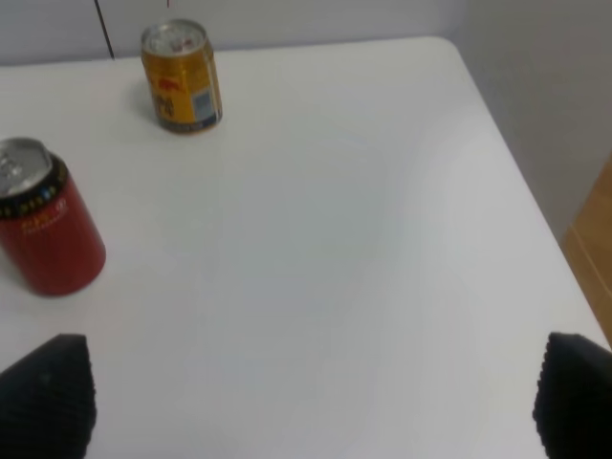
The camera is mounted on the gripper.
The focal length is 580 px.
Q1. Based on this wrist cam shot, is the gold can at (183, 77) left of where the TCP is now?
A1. Yes.

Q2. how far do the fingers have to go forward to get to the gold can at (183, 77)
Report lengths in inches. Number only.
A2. 17.0

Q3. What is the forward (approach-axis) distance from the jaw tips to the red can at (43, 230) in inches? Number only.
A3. 10.5

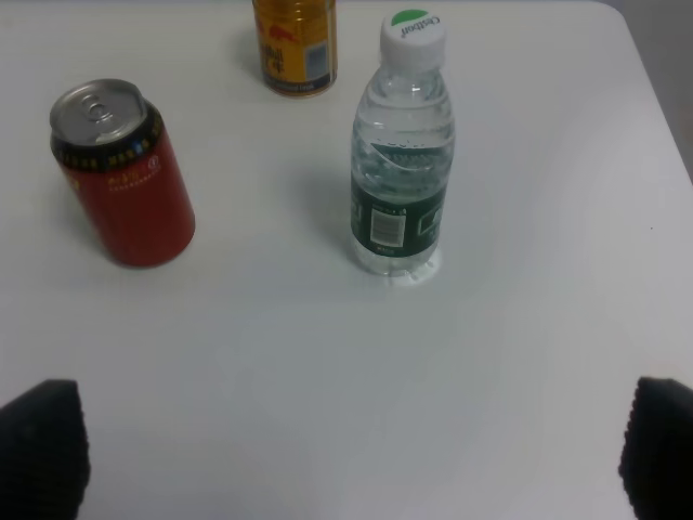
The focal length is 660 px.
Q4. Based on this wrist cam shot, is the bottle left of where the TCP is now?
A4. No.

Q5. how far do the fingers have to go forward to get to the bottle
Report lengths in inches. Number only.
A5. 9.8

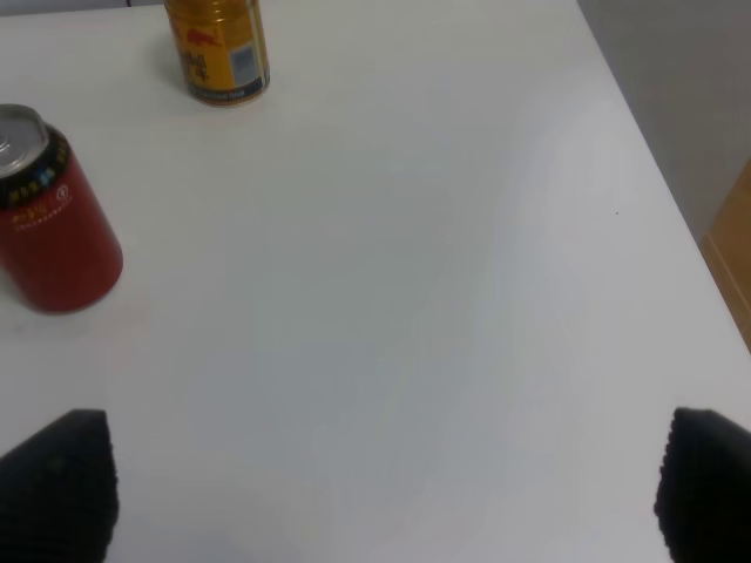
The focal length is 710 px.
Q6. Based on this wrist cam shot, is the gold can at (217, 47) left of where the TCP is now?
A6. Yes.

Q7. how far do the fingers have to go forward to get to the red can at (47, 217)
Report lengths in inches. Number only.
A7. 10.3

